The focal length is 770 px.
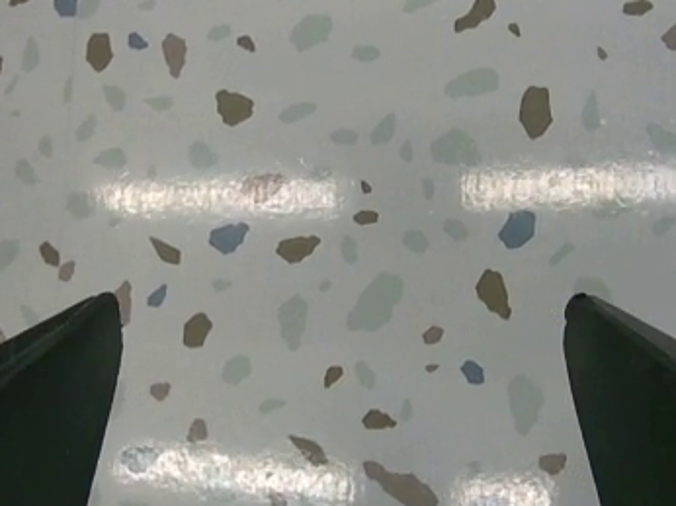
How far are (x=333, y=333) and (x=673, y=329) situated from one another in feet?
0.42

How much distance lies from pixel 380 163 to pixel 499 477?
0.422 ft

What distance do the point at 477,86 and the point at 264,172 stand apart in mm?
95

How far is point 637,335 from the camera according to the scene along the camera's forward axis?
0.12 m

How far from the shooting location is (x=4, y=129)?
0.37 m

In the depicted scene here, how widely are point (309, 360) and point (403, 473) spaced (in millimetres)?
57

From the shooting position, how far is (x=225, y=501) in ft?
1.05

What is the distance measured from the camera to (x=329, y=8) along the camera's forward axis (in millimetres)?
321

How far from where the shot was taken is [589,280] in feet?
0.92

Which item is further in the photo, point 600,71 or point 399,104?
point 399,104

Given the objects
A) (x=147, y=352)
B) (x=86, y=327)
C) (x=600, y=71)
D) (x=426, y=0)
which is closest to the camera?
(x=86, y=327)

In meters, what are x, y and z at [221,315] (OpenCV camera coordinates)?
(-0.049, 0.026, 0.326)

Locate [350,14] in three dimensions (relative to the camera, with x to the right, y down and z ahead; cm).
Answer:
(0.5, -10.0, 31.7)

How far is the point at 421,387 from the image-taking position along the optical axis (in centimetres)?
29.7

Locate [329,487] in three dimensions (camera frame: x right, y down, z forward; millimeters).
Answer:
(-3, 92, 306)

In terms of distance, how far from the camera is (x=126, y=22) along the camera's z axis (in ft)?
1.16

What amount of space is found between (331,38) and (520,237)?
0.377 feet

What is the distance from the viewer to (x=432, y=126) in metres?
0.30

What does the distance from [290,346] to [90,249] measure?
0.349 feet

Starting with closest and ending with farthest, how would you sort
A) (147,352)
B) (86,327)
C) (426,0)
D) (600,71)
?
(86,327)
(600,71)
(426,0)
(147,352)

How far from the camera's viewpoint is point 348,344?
1.009ft

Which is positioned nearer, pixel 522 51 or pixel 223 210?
pixel 522 51

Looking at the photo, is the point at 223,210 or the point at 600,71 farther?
the point at 223,210
